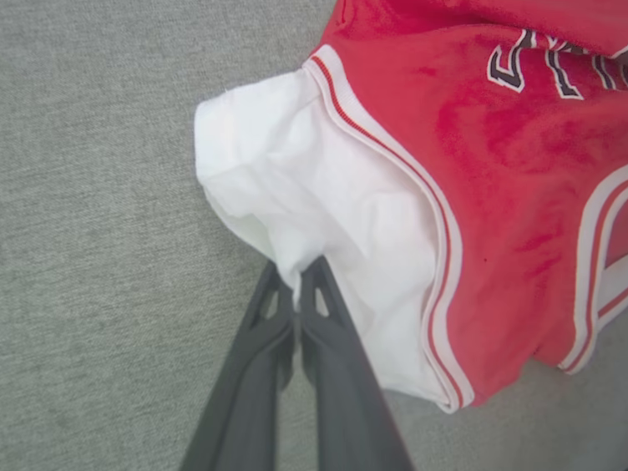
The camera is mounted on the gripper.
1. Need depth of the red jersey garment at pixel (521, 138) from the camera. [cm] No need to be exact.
~19 centimeters
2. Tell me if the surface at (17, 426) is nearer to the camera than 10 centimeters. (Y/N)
N
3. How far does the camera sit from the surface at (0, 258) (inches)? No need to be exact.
~6 inches
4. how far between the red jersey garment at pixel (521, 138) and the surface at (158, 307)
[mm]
~176 millimeters
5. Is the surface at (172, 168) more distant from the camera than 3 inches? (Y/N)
Y
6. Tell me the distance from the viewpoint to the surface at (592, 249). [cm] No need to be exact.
~19 centimeters
